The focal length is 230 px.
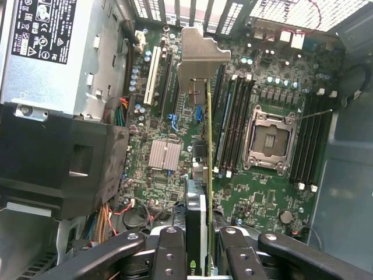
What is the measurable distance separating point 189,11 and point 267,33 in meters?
0.124

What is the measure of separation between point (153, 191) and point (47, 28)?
249mm

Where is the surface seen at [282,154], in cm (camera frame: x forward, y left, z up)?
(36.0, -15.2, -1.9)

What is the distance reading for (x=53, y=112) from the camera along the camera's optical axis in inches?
8.21

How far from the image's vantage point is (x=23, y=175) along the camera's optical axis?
21.0 cm

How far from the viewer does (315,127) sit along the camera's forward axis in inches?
14.17

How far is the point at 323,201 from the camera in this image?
346 mm

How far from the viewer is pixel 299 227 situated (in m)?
0.367

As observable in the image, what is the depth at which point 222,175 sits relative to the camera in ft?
1.159

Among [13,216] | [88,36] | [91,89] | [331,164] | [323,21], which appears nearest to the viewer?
[88,36]

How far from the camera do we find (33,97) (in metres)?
0.207

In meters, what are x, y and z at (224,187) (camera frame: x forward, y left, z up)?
(0.362, -0.060, -0.070)

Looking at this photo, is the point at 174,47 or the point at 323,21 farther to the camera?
the point at 174,47

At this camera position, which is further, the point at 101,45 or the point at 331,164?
the point at 331,164

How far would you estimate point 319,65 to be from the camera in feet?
1.172

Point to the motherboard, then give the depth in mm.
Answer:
(256, 198), 364 mm

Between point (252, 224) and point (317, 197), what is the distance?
112 millimetres

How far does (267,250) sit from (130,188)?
0.293 metres
